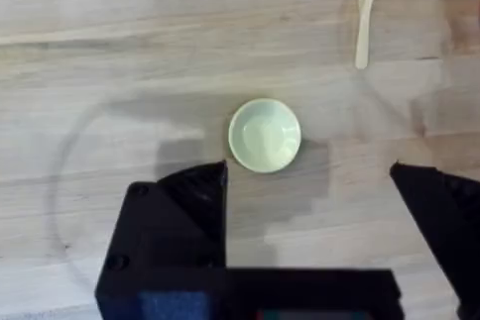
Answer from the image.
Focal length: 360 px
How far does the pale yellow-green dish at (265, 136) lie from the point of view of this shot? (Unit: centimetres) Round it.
~40 cm
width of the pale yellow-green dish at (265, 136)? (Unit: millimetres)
~81 mm
